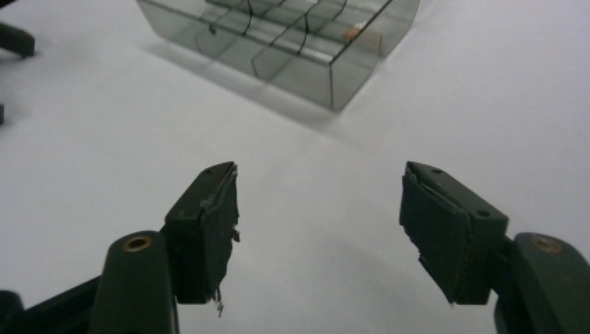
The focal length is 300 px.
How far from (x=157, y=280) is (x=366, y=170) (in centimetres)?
13.5

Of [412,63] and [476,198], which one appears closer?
[476,198]

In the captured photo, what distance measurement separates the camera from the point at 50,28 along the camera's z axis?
32.2 cm

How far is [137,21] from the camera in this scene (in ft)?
0.995

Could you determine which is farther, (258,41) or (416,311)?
(258,41)

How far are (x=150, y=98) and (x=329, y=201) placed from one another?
0.537 ft

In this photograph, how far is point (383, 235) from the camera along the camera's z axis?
150 mm

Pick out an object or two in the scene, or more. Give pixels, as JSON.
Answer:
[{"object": "box", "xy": [278, 42]}]

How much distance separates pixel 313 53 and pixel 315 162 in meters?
0.098

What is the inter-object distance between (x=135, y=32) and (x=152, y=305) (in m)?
0.314

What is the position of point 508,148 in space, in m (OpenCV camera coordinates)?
(0.118, -0.010, 0.166)

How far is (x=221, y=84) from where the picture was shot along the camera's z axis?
0.752ft

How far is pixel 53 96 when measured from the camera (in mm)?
254

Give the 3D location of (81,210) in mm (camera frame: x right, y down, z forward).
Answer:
(-131, 27, 185)

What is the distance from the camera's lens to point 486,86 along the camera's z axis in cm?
19.2

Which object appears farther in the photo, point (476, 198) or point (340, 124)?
point (340, 124)

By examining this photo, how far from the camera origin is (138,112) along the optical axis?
226 millimetres

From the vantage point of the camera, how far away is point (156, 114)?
22.2cm
